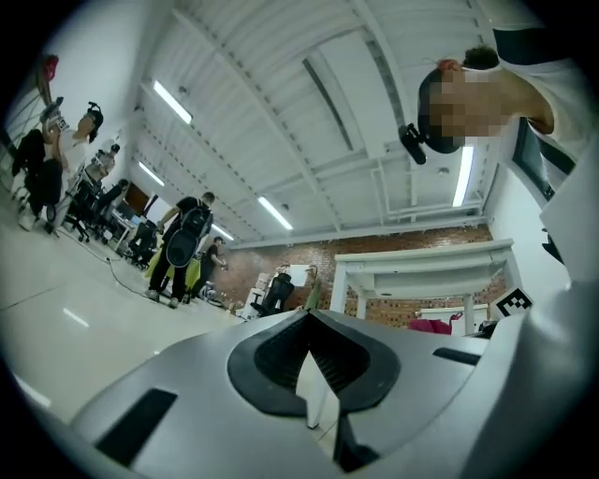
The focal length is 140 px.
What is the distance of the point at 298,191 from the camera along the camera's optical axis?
10.433 ft

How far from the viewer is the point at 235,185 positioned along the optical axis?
322.1 cm

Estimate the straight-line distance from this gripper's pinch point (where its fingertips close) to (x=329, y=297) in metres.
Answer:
2.966

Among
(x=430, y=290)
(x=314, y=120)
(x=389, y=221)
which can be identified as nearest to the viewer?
(x=430, y=290)

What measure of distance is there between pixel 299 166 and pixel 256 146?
98.9 centimetres

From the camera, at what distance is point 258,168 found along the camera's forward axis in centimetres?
287.2

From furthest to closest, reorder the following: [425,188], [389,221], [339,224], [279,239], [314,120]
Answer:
[279,239], [339,224], [389,221], [425,188], [314,120]

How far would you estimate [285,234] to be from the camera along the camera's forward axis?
4750mm

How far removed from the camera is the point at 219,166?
277.3 cm

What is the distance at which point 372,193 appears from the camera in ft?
8.857

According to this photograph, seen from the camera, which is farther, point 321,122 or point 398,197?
point 398,197

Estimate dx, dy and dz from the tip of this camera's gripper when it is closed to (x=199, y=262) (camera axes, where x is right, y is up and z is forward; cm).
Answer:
(-174.9, -31.5, 191.1)

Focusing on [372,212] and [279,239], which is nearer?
[372,212]

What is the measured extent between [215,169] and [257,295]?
325.5 cm

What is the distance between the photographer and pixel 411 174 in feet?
6.387

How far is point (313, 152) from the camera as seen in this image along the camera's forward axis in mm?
2301

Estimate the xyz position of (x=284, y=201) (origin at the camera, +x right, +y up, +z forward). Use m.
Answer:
(-0.519, 1.007, 3.587)

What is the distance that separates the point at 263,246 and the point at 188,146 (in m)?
3.882

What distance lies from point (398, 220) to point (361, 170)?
1414 millimetres

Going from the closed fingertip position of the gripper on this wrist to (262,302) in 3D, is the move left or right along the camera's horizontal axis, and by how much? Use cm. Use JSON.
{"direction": "left", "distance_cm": 75.9}

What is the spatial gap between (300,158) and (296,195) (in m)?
1.027

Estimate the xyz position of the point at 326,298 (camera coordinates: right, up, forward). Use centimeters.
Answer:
(44.3, -123.2, 282.5)

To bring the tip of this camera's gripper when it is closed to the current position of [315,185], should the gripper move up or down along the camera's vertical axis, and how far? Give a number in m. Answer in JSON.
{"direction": "up", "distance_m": 1.156}

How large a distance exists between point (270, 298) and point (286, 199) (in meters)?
2.373

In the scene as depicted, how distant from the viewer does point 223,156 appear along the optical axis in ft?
8.952

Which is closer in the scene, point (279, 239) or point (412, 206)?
point (412, 206)

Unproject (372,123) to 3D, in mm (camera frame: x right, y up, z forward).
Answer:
(874, 1502, 1417)
